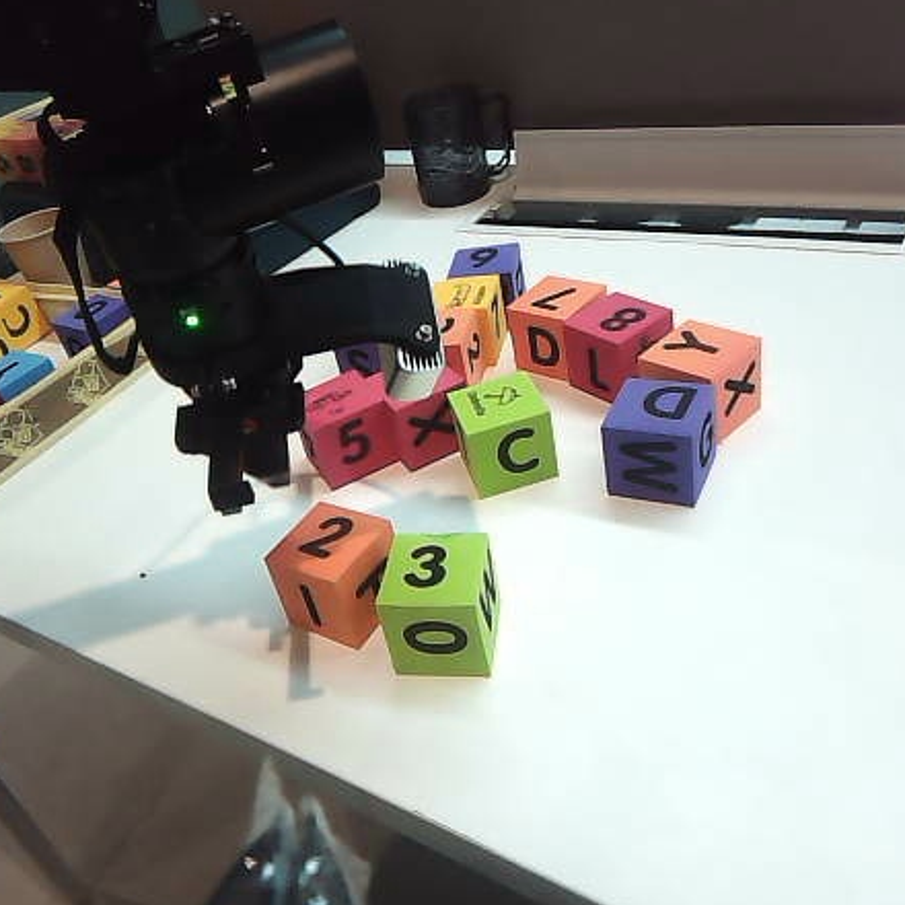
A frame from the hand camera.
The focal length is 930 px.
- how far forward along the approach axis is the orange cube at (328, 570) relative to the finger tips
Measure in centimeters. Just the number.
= 31.5
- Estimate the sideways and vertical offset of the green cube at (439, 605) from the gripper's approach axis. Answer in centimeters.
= right by 3.1 and down by 20.5
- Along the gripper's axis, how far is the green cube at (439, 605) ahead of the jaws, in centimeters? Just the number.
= 27.8
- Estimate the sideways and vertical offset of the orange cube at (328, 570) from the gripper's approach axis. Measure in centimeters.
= left by 2.4 and down by 21.4
